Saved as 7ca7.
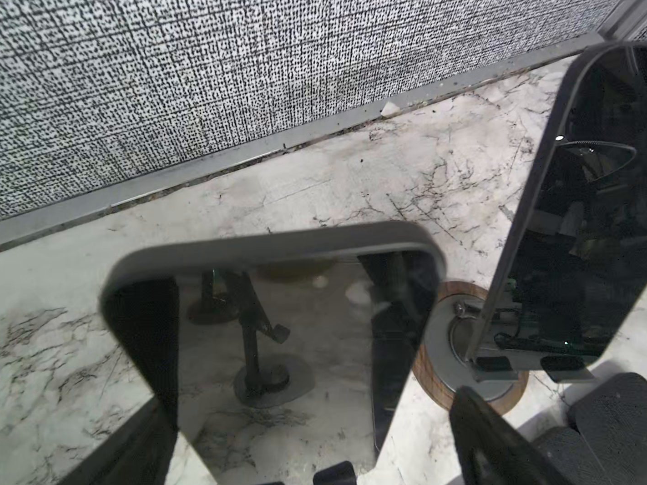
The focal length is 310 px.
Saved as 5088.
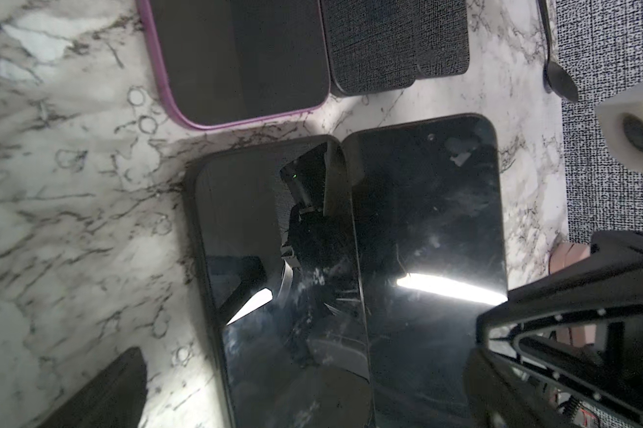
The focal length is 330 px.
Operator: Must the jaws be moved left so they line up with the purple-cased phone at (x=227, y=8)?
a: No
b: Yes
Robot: b: Yes
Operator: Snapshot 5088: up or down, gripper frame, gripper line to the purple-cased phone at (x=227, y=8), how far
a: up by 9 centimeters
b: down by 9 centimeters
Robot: a: up by 9 centimeters
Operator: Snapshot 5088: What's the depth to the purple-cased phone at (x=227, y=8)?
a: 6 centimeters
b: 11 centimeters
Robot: b: 11 centimeters
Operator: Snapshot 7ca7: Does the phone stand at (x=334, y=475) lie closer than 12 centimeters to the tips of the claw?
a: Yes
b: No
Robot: a: Yes
